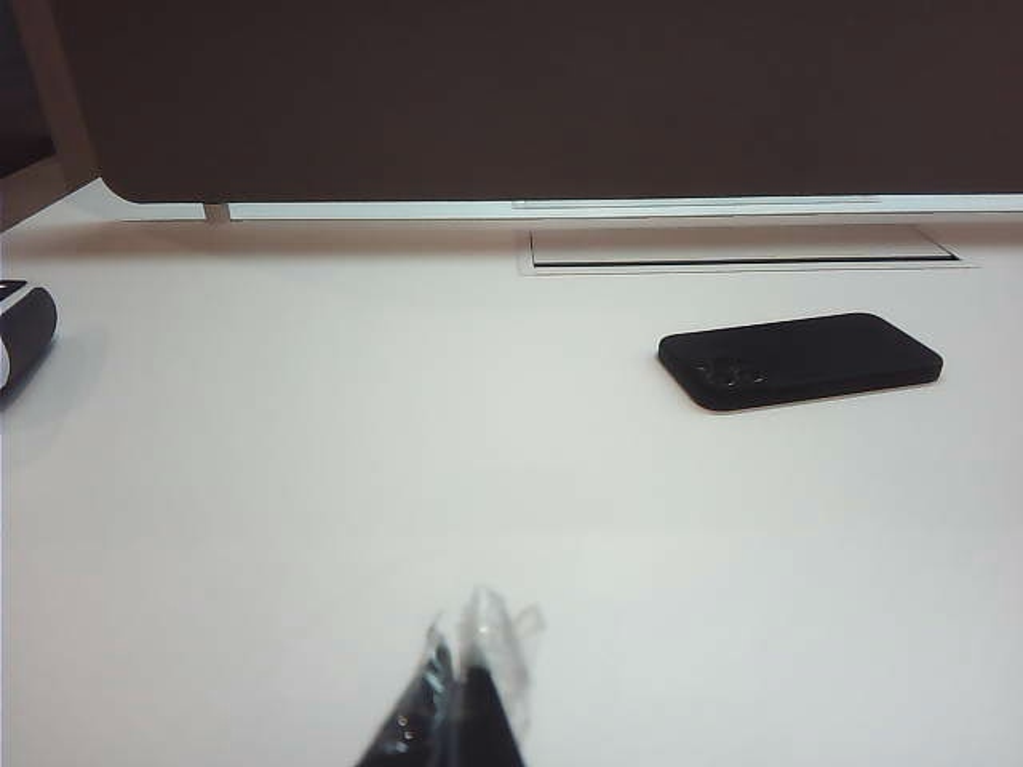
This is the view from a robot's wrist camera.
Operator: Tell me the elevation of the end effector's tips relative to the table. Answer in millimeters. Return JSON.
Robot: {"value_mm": 149}
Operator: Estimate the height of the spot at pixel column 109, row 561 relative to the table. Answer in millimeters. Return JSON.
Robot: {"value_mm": 0}
